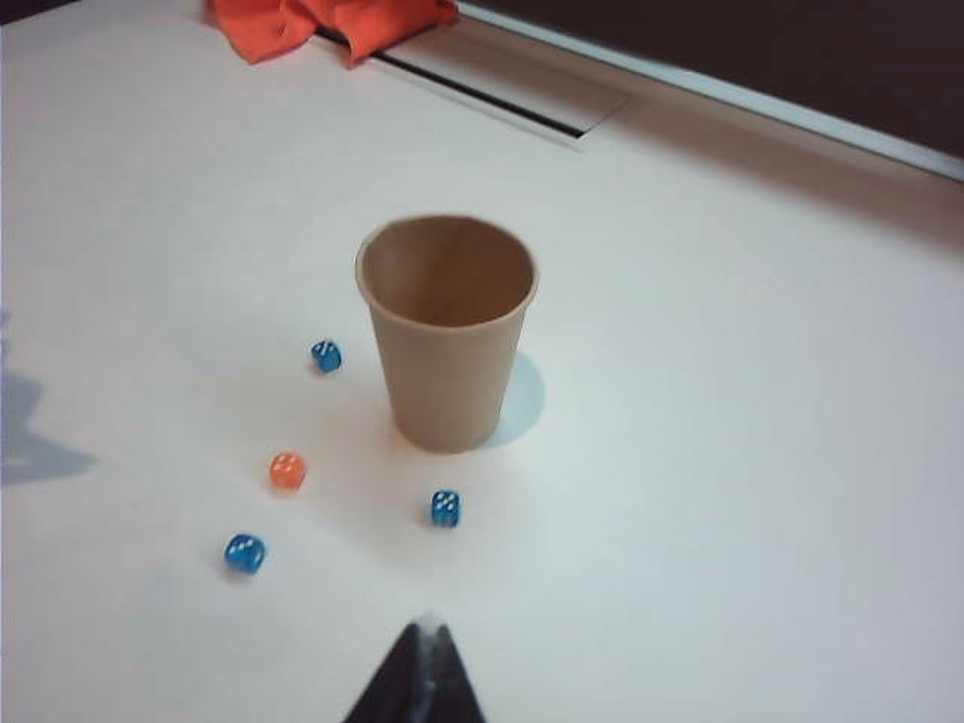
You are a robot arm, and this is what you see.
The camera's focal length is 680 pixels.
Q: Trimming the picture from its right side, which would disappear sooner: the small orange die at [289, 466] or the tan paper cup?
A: the tan paper cup
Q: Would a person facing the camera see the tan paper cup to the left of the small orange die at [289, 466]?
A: yes
